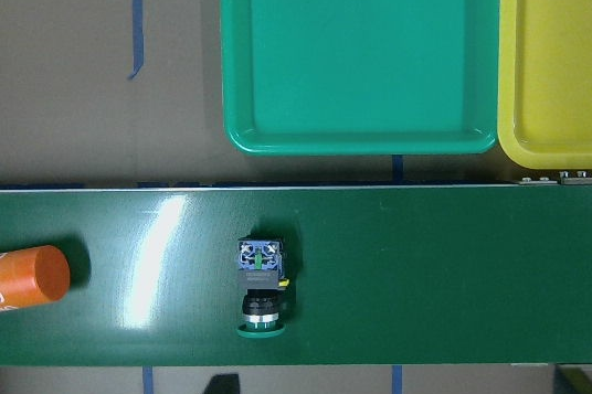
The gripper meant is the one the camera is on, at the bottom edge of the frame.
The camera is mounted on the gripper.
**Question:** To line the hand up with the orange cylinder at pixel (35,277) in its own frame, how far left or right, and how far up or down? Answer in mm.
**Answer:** The gripper should go 264 mm to the left and 32 mm down.

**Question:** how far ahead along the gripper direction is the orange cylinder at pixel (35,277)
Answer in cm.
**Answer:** I'd say 23.9 cm.

